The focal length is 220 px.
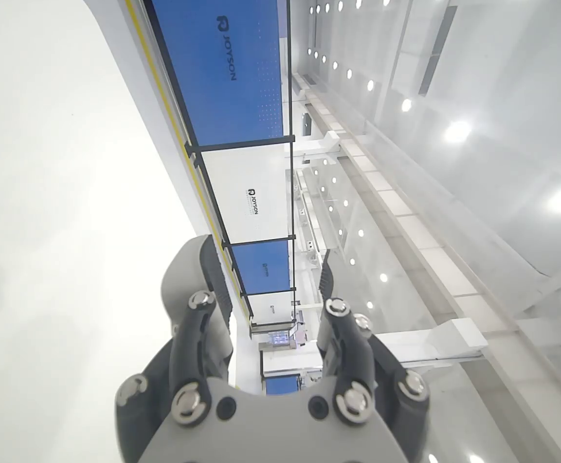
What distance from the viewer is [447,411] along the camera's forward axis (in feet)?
10.36

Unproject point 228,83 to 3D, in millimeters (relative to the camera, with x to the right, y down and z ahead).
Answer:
(-366, -1017, 1546)

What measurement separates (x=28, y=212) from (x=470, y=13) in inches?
201.75

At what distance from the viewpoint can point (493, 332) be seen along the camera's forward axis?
9.518 ft

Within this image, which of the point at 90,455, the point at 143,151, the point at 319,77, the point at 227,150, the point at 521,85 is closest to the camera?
the point at 90,455

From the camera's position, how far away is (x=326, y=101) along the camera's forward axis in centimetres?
682.3

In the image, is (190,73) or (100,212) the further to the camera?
(190,73)

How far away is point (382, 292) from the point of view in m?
4.57

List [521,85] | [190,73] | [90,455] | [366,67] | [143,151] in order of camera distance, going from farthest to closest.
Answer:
[366,67], [521,85], [190,73], [143,151], [90,455]

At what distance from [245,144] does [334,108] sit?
232.23 inches

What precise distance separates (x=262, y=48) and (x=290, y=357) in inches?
149.82

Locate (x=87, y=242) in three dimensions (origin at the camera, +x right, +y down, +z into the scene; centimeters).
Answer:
(-20.6, 1.3, 22.0)

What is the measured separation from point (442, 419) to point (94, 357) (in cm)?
476.6

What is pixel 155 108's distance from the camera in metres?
1.49

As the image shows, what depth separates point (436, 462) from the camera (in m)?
3.18

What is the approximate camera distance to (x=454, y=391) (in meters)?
3.14

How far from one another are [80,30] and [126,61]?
1.37 metres

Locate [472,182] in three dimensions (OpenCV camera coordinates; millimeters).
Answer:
(2924, -731, 3527)

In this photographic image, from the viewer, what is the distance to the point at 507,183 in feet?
10.18

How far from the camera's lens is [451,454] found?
119.23 inches

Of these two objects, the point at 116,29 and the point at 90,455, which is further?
the point at 116,29

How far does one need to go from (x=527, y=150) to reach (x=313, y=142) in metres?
3.95

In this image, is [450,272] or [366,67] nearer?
[450,272]
